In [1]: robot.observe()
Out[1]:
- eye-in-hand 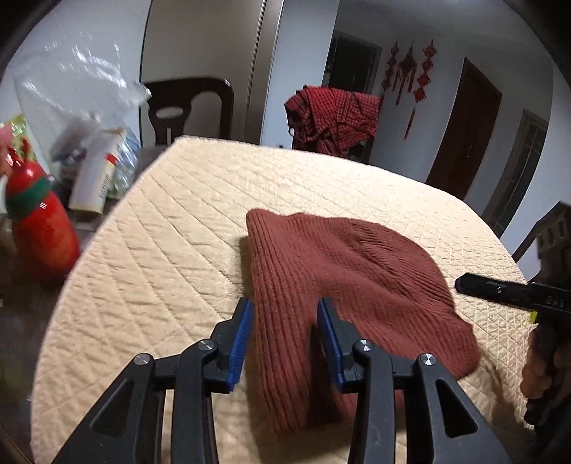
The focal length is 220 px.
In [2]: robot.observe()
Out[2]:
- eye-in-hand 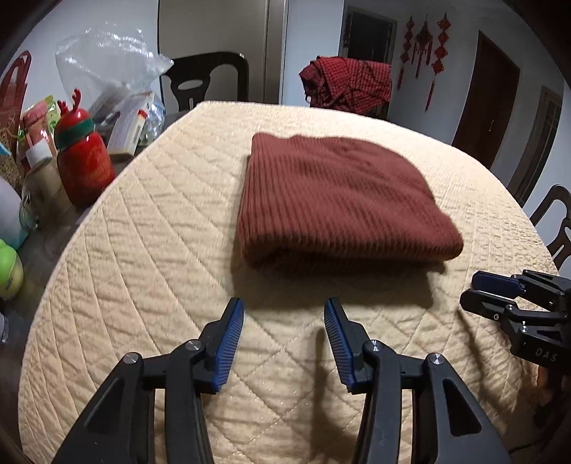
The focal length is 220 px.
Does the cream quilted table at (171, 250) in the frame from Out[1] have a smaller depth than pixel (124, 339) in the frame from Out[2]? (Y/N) N
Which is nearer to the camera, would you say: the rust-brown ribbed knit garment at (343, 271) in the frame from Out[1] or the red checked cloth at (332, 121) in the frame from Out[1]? The rust-brown ribbed knit garment
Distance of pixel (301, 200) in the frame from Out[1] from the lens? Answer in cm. 32.9 centimeters
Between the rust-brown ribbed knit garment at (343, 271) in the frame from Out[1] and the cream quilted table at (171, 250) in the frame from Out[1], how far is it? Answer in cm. 17.3 centimeters
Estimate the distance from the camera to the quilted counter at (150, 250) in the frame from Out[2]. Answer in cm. 16.7 centimeters
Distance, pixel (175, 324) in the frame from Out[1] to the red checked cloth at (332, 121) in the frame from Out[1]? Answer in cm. 107.5 centimeters
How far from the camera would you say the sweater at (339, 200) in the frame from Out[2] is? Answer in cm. 15.4 centimeters
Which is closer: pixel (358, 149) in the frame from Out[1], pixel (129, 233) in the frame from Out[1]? Pixel (129, 233) in the frame from Out[1]
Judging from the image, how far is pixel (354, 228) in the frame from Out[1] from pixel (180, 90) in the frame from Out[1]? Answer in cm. 68.3 centimeters
